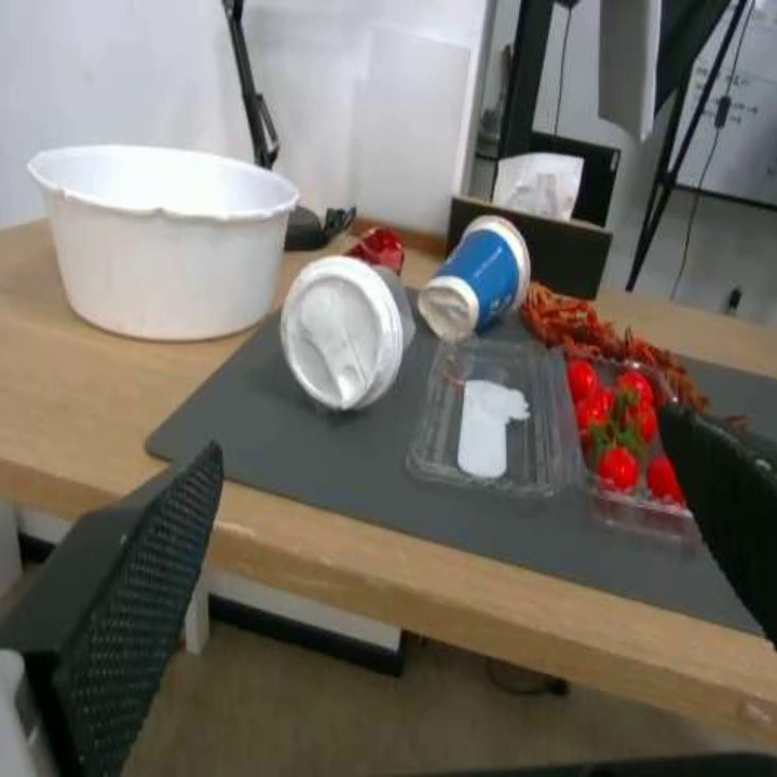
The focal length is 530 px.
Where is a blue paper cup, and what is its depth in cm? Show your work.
Location: (480, 282)
Edge pixels: (447, 260), (513, 308)
Size in the image = √((513 − 447)² + (308 − 260)²) = 82 px
Physical size ≈ 9.0 cm
Distance = focal length × physical size / size in the image = 530 × 9.0 / 82 = 58.2 cm
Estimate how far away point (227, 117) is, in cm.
88.9
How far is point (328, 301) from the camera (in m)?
0.375
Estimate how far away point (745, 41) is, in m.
2.175
